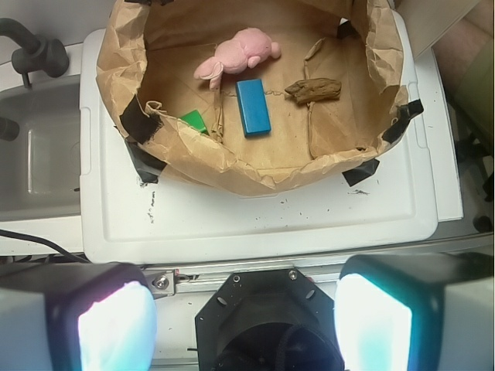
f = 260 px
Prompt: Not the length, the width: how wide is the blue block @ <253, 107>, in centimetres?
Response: ~3.0 centimetres

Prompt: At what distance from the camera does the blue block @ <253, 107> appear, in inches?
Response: ~11.2 inches

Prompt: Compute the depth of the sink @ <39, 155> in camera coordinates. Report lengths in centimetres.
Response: ~34.5 centimetres

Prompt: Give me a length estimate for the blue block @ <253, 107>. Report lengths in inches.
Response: ~2.5 inches

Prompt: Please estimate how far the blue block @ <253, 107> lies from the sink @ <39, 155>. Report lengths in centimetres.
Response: ~30.8 centimetres

